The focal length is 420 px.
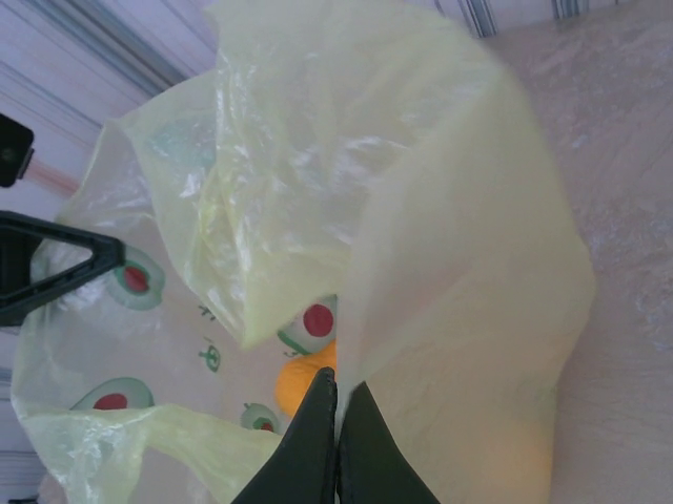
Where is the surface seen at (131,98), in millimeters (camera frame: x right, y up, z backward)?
(-354, 265, -720)

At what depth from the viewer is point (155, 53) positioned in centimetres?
70.7

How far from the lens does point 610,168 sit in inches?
13.10

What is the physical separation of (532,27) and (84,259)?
1.556ft

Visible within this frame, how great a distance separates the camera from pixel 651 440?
0.253 m

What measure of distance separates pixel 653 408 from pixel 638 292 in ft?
0.253

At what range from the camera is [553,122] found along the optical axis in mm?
379

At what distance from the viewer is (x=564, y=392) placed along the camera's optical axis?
288mm

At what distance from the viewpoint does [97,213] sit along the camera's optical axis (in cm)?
24.6

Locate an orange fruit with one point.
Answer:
(299, 382)

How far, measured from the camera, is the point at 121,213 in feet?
0.788

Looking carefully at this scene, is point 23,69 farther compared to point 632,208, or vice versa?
point 23,69

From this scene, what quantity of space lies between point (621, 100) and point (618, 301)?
0.591 ft

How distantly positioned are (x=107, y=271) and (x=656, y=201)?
38.2cm

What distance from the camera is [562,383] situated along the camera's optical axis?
29.1cm

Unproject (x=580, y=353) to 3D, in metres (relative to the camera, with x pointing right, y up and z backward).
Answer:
(0.176, -0.074, -0.292)

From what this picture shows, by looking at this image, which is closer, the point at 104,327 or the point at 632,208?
the point at 104,327
